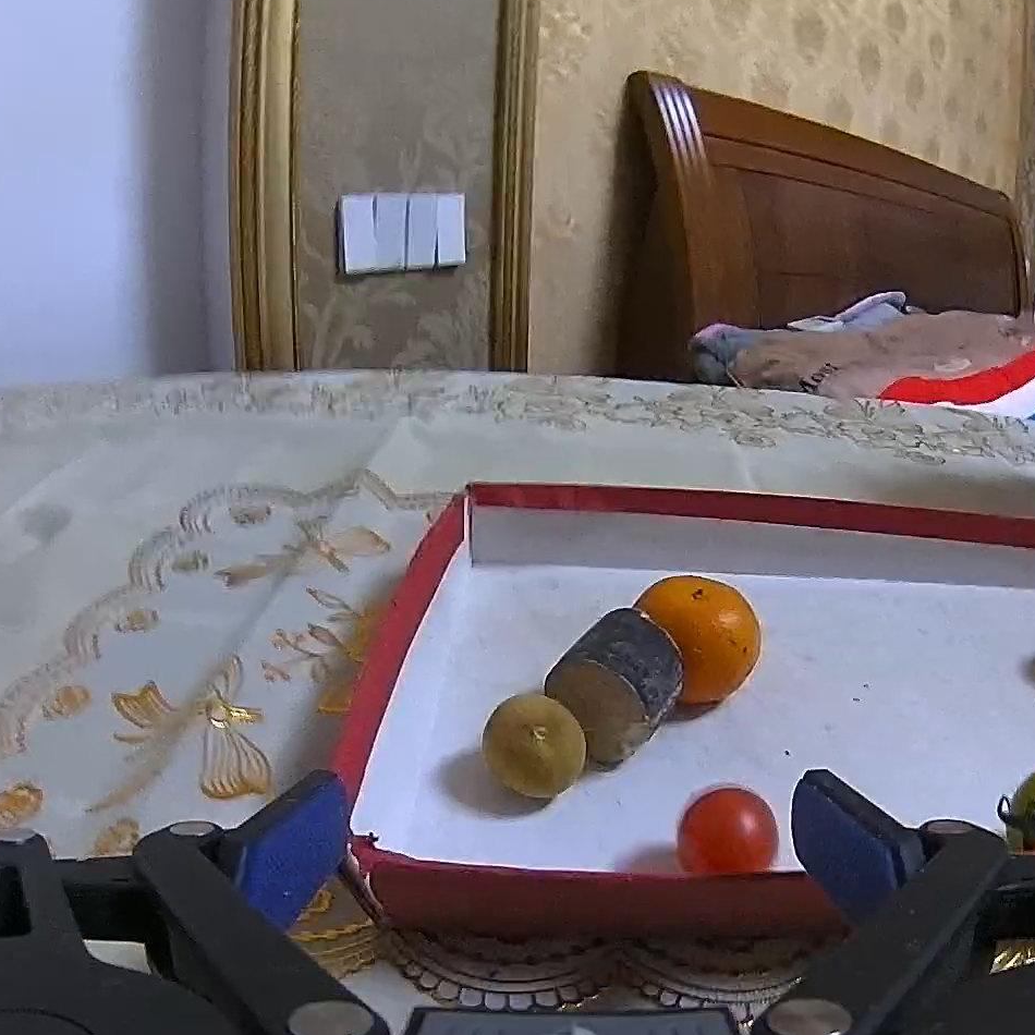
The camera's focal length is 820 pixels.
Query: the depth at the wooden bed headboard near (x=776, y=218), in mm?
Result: It's about 1283 mm away.
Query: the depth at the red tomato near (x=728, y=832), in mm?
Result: It's about 169 mm away.
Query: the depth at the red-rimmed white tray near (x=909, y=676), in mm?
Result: It's about 274 mm away.
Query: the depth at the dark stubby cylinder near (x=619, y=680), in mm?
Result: It's about 217 mm away.
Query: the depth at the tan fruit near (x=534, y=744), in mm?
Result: It's about 207 mm away.
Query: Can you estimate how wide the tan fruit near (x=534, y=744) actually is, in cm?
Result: About 2.8 cm across.
